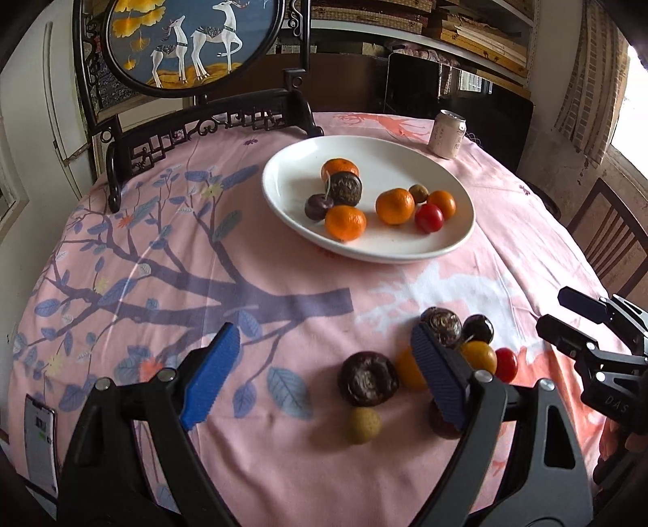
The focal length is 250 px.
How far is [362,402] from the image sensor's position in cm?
13.9

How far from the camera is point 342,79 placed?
901 mm

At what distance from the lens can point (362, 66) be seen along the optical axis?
86.1 centimetres

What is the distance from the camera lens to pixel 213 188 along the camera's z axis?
0.299m

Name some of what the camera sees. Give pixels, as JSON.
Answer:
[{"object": "wooden chair", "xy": [608, 244]}]

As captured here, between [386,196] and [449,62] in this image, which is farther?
[449,62]

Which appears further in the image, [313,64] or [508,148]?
[508,148]

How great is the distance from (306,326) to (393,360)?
2.84 inches

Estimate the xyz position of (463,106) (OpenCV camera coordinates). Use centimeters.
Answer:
(70.1, -75.6, 93.5)

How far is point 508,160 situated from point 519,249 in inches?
52.88

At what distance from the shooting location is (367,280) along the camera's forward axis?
0.722 ft

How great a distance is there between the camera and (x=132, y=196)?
301 millimetres

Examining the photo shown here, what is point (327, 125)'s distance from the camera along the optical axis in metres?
0.486

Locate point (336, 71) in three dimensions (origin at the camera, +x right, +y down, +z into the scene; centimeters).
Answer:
(5.4, -81.6, 87.1)

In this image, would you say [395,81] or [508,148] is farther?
[508,148]

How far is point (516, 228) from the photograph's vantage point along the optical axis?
0.953 feet

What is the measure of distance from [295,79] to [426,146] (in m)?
0.298

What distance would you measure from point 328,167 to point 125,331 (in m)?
0.277
